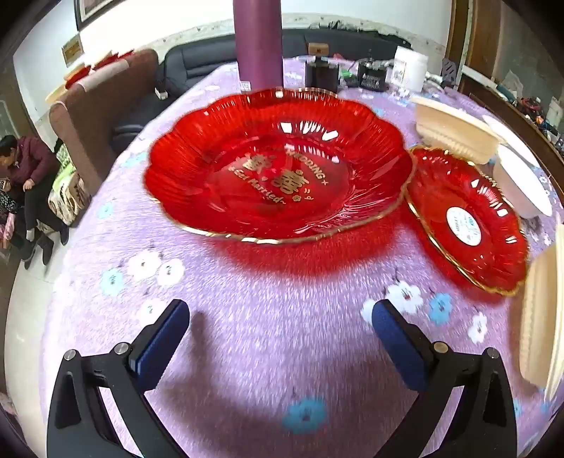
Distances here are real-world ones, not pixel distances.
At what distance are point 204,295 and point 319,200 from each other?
0.104 meters

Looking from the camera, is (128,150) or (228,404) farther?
(128,150)

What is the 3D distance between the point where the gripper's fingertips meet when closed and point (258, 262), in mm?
24

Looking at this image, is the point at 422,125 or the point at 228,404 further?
the point at 422,125

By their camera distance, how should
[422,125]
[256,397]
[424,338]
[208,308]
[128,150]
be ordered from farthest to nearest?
[128,150]
[422,125]
[208,308]
[256,397]
[424,338]

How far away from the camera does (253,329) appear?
0.110m

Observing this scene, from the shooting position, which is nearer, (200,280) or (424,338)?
(424,338)

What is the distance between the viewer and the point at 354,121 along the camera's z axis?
17.3 cm

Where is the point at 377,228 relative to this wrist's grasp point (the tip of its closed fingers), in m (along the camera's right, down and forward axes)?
(0.070, -0.041, 0.016)

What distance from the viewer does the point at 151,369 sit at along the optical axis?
6.1 cm

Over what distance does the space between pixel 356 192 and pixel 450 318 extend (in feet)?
0.387

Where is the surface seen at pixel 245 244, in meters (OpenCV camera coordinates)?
(-0.023, 0.005, 0.139)

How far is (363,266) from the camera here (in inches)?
5.12

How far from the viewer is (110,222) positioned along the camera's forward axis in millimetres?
148

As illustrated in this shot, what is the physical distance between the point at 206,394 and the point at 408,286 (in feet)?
0.448

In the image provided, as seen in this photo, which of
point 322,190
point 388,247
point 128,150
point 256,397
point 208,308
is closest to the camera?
point 256,397

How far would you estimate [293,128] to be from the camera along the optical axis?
0.659ft

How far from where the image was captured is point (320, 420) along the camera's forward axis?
8.0 centimetres

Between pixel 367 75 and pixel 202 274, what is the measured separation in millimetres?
433

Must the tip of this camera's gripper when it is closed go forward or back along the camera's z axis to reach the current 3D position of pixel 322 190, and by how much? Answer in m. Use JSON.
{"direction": "forward", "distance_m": 0.035}

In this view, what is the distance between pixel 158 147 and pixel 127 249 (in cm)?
8.3

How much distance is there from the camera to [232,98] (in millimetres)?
186

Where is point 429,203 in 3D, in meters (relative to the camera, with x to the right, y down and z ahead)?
(0.132, -0.030, 0.159)

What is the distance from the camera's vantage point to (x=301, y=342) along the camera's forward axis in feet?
0.347

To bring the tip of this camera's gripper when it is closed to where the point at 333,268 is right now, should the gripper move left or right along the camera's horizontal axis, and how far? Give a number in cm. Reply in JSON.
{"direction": "right", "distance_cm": 3.2}

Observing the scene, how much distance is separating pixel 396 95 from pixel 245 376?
0.490 metres

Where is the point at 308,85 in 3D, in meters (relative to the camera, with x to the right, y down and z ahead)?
(0.046, -0.256, 0.299)
